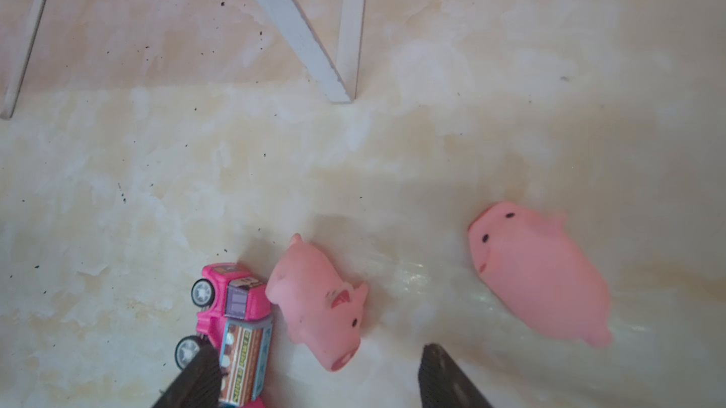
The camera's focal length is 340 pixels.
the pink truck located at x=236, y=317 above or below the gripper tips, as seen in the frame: above
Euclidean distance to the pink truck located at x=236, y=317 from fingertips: 6.1 cm
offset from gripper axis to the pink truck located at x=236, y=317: left 3.5 cm; down 2.8 cm
